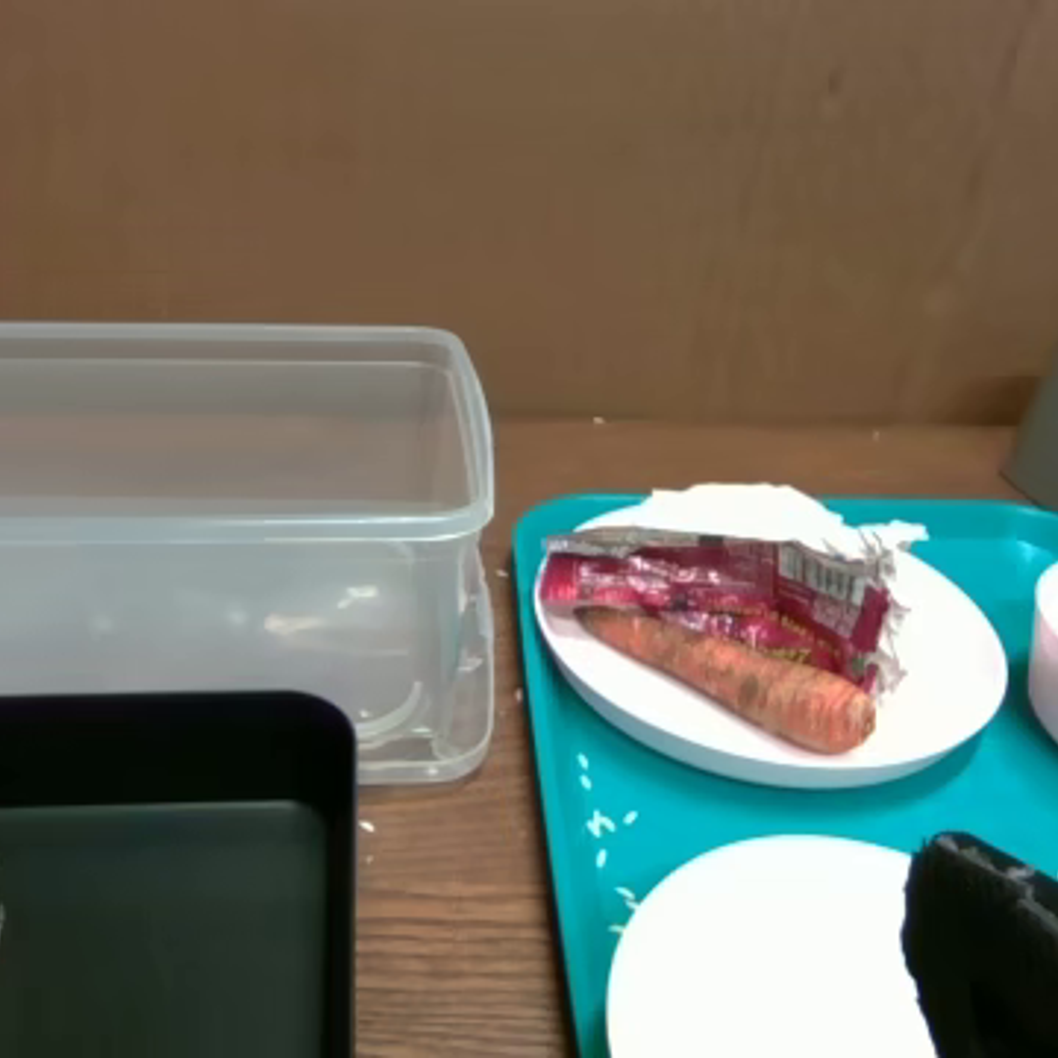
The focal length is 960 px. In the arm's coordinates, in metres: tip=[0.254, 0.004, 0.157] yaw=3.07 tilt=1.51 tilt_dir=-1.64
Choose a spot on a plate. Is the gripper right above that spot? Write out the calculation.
Plate: at (756, 971)
Where the gripper would land: below the image
Gap right in the image ≈ 0.085 m
Gap up in the image ≈ 0.095 m
Image right, in the arm's axes = (cos(yaw), sin(yaw)) = (cos(3.07), sin(3.07)) = (-0.997, 0.072)
Image up, in the arm's axes = (-sin(yaw), cos(yaw)) = (-0.072, -0.997)
Move = gap right × image right + gap up × image up = 0.085 × (-0.997, 0.072) + 0.095 × (-0.072, -0.997) = (-0.092, -0.089) m
Goal = tip + move = (0.254, 0.004) + (-0.092, -0.089) = (0.162, -0.085) m
Distance to move = √((-0.092)² + (-0.089)²) = 0.128 m
Lined up (within 0.02 m)? 0.128 ≥ 0.02, so no
